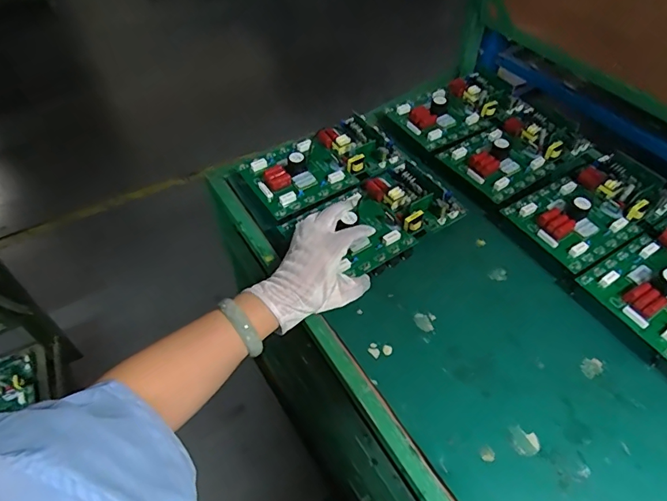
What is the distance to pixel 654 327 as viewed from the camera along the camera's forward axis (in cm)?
48.6

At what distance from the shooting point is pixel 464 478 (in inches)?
16.60

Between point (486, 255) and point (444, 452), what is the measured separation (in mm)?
263

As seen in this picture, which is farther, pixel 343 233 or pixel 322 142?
pixel 322 142

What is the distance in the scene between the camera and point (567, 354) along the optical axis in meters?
0.499

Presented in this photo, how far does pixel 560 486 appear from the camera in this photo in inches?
16.34

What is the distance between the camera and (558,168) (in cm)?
69.6

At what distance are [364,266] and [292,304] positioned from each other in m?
0.109

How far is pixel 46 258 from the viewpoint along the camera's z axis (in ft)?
4.521

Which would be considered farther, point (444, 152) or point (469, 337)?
point (444, 152)

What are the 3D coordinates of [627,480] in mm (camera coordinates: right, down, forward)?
(278, 217, 419)

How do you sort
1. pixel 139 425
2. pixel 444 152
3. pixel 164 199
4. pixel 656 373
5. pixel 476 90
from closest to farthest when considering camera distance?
1. pixel 139 425
2. pixel 656 373
3. pixel 444 152
4. pixel 476 90
5. pixel 164 199

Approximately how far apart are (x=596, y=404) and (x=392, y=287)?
249mm

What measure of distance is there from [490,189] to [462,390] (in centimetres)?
29.1

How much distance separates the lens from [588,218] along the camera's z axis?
0.596 m

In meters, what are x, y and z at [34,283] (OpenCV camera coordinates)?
(-0.893, 0.097, 1.325)

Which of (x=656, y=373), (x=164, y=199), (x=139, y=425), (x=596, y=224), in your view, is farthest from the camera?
(x=164, y=199)

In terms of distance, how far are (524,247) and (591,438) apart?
0.796 ft

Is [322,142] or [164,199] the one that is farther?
[164,199]

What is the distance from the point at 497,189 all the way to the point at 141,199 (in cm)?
129.4

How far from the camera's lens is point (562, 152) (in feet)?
2.172

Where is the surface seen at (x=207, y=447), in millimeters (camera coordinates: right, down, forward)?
(-294, 458, 1034)

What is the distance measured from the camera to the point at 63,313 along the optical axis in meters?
1.243
